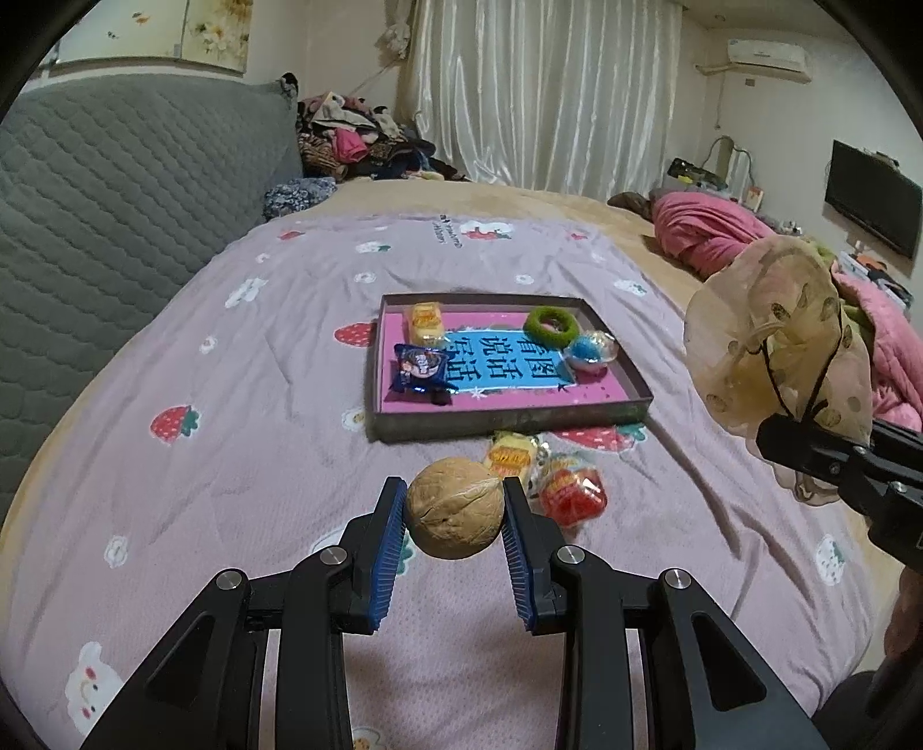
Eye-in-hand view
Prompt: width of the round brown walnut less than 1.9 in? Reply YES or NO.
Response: YES

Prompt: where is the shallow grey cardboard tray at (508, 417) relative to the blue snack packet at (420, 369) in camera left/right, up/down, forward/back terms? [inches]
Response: 3.4 right, then 1.9 down, then 1.3 back

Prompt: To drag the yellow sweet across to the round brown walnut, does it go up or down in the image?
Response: down

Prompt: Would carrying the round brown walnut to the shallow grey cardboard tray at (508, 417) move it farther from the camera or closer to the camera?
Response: farther

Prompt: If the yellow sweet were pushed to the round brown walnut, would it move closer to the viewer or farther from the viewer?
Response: closer

